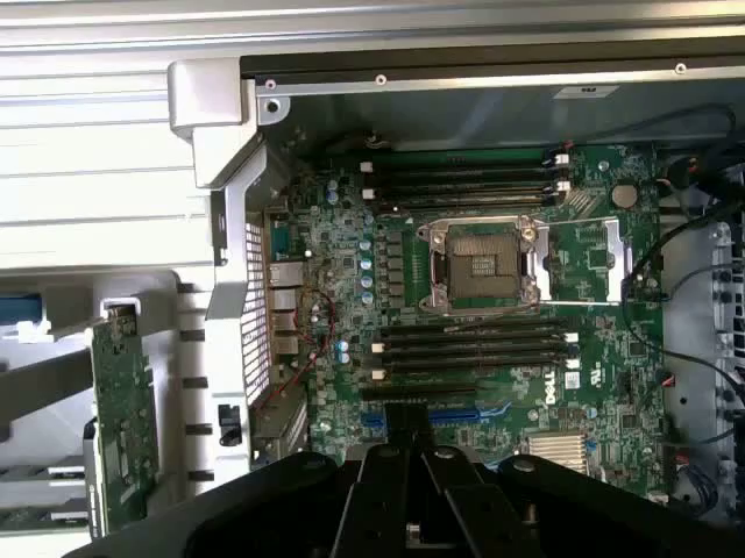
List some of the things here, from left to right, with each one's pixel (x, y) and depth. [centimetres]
1. green circuit board card: [125, 402]; 32.3 cm
2. green computer motherboard: [403, 255]; 35.8 cm
3. silver metal heatsink: [568, 450]; 35.9 cm
4. black cable: [706, 488]; 35.8 cm
5. black cable: [706, 161]; 32.4 cm
6. black cable: [723, 109]; 27.2 cm

